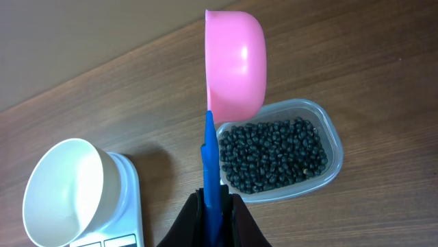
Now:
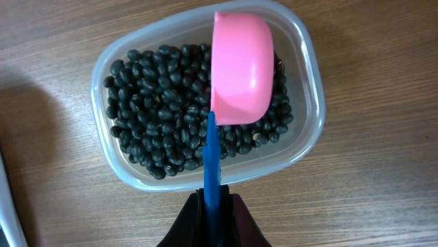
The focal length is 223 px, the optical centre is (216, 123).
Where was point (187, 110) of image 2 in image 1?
[261, 157]
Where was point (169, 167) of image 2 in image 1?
[255, 187]
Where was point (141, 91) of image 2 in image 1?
[237, 146]
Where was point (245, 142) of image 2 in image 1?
[299, 175]
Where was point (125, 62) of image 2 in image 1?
[229, 131]
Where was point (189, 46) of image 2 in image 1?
[261, 123]
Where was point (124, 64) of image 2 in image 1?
[229, 133]
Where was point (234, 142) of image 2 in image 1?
[292, 175]
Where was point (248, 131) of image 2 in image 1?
[299, 169]
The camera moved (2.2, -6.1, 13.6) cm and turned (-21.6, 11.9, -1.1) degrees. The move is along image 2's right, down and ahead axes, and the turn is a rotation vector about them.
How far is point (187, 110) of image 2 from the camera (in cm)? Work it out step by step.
Match in image 1: (261, 157)
Lens distortion: small
Corrected for the turn = (261, 157) rotated by (21.6, -11.9, 1.1) degrees = (214, 72)
Disparity in y = 72 − 110 = -38 px
Pixels from centre = 72 − 123 = -51 px
Depth = (focal length × move down − pixels from centre × move ahead) ÷ disparity = (223 × (-6.1) − (-51) × 13.6) ÷ (-38) = (-1360.3 − (-693.6)) ÷ (-38) = -666.7 ÷ (-38) = 17.5 cm
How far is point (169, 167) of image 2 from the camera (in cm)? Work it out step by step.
Match in image 1: (255, 187)
Lens distortion: small
Corrected for the turn = (255, 187) rotated by (21.6, -11.9, 1.1) degrees = (207, 101)
Disparity in y = 101 − 167 = -66 px
Pixels from centre = 101 − 123 = -22 px
Depth = (focal length × move down − pixels from centre × move ahead) ÷ disparity = (223 × (-6.1) − (-22) × 13.6) ÷ (-66) = (-1360.3 − (-299.2)) ÷ (-66) = -1061.1 ÷ (-66) = 16.1 cm
